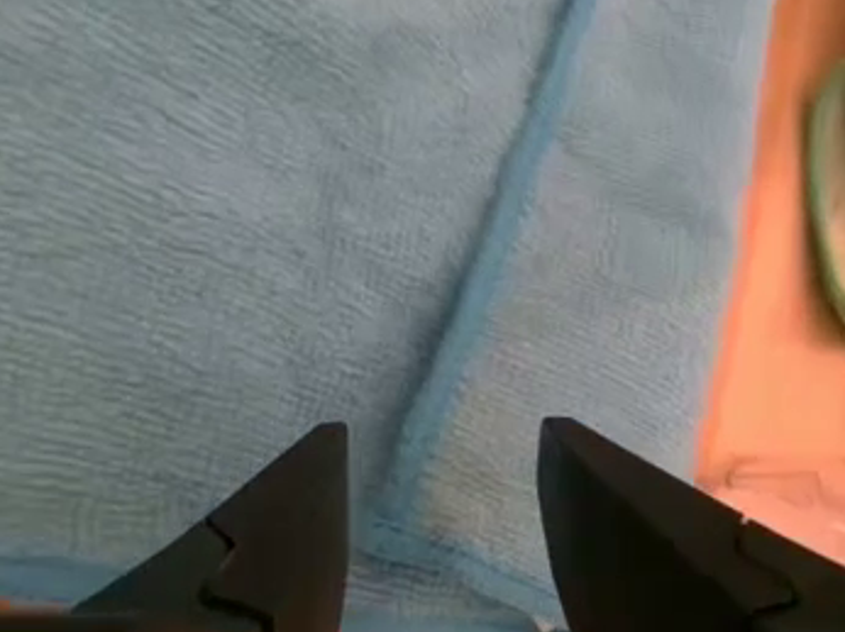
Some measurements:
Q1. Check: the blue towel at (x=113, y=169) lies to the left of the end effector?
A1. Yes

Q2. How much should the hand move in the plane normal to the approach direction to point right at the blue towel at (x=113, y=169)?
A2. You'd move 1.8 inches left and 1.4 inches up.

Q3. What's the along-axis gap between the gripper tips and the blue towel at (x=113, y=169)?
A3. The blue towel at (x=113, y=169): 0.6 inches.

